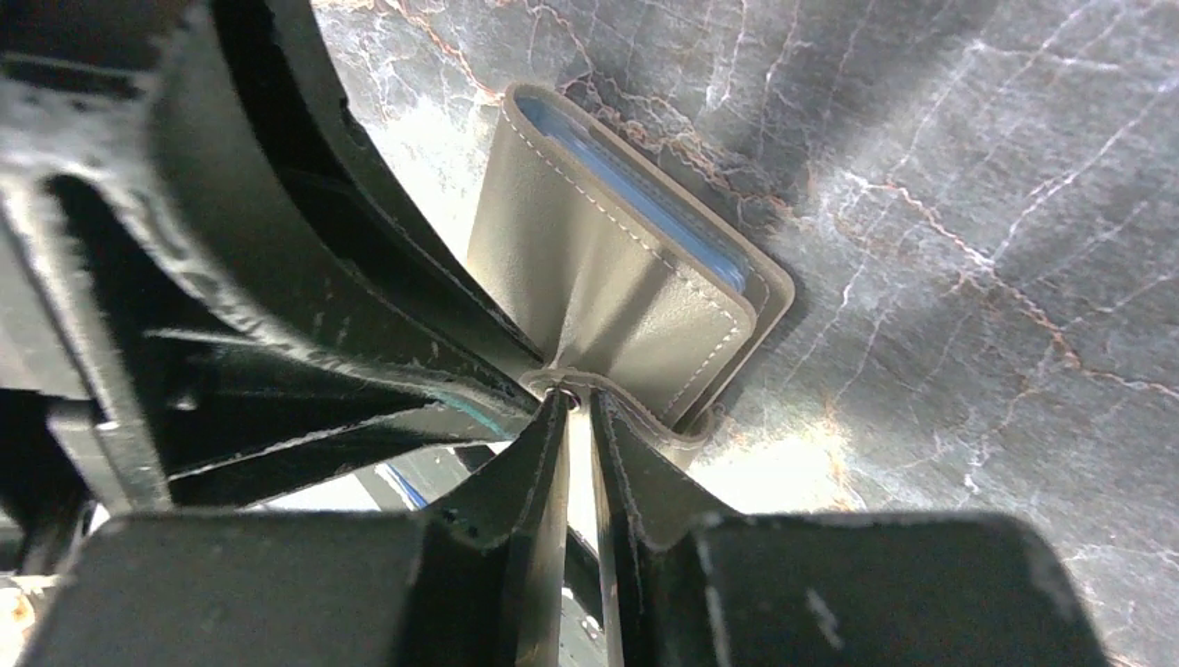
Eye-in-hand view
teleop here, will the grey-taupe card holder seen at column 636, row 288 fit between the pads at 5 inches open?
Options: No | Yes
Yes
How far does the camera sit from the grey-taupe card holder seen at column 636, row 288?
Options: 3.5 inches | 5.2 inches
5.2 inches
